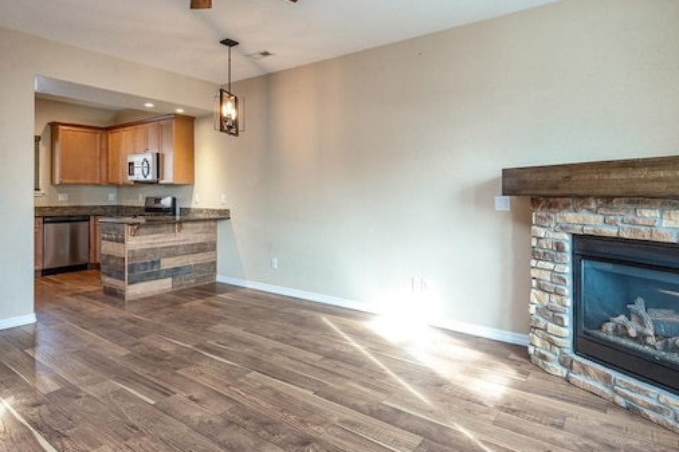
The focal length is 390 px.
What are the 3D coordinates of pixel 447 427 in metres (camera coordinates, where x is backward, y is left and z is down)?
(-2.06, -0.57, 1.06)

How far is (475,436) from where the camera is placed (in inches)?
77.9

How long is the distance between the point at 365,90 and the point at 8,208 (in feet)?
11.7

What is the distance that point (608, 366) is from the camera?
2386 mm

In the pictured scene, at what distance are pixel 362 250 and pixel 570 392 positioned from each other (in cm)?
223

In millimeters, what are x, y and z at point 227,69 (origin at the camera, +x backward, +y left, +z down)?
(-4704, 1358, -1911)

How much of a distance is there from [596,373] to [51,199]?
25.6 feet

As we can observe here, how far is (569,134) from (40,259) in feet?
23.3

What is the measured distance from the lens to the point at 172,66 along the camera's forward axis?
457 cm

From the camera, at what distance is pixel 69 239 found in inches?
249

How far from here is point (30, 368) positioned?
2.77 metres

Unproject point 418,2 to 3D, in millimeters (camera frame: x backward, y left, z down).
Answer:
(-2986, -614, -1752)

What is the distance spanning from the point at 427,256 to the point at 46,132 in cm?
656

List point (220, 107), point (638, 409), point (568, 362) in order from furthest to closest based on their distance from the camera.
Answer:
point (220, 107) → point (568, 362) → point (638, 409)

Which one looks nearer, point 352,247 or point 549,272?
point 549,272

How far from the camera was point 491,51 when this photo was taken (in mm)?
3250

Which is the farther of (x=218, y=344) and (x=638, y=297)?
(x=218, y=344)

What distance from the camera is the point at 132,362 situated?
9.34 feet

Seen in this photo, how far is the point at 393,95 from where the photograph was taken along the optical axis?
3.81m

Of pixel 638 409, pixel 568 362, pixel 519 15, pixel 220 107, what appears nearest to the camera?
pixel 638 409

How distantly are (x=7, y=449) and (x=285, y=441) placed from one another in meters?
1.30

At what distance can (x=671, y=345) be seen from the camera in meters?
2.17

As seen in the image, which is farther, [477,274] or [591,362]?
[477,274]
